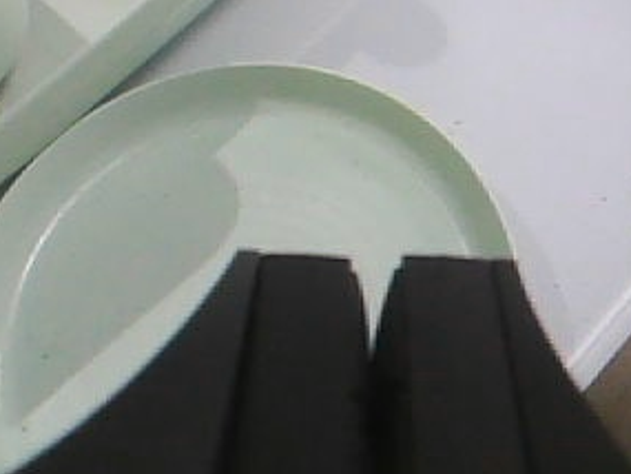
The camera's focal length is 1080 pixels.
What is the distance between the camera and pixel [34, 346]?
I'd say 37.4 cm.

Find the depth of pixel [262, 204].
Estimated at 38.7 cm.

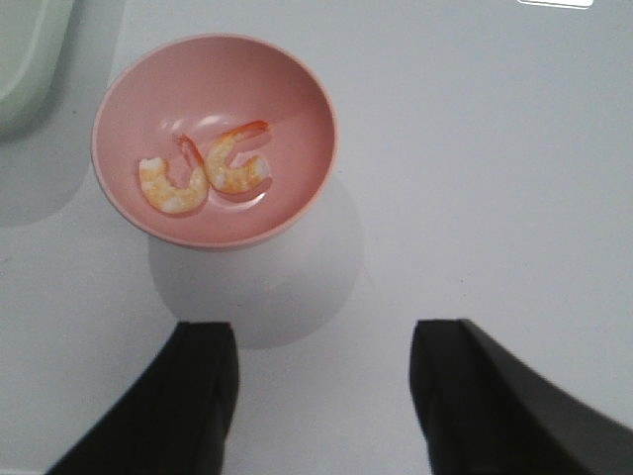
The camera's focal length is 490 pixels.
What is the distance between the camera and pixel [625, 70]?
I'd say 37.7 cm.

Find the depth of pixel [66, 411].
Estimated at 27.6 cm.

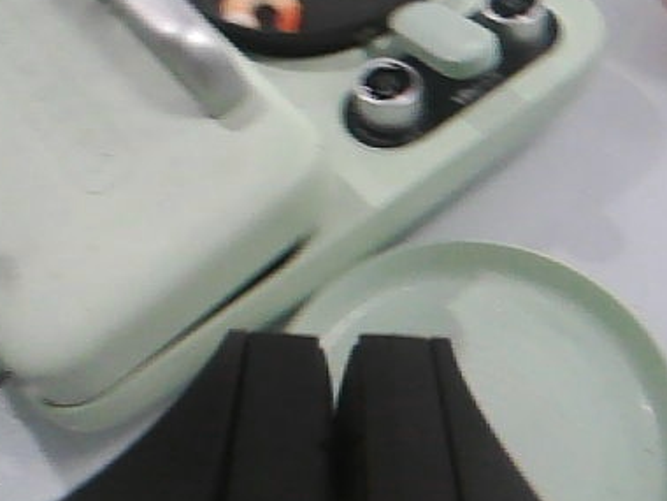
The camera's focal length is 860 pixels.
What is the distance between the camera and pixel [332, 438]?
I'd say 9.5 cm.

Find the depth of pixel [123, 71].
Estimated at 39.2 cm.

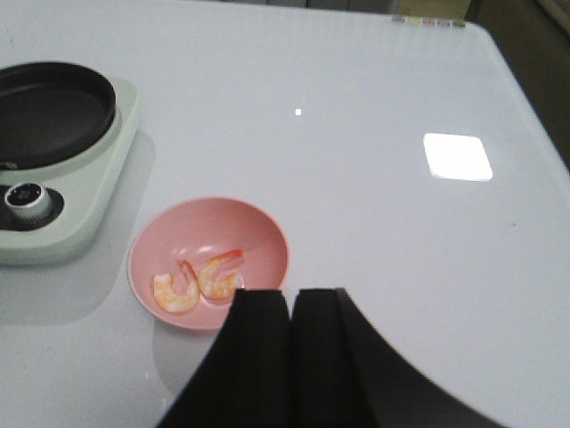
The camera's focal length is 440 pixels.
What is the distance between the camera and pixel [518, 183]?
I'd say 53.8 cm.

Find the depth of pixel [330, 340].
Estimated at 9.4 cm.

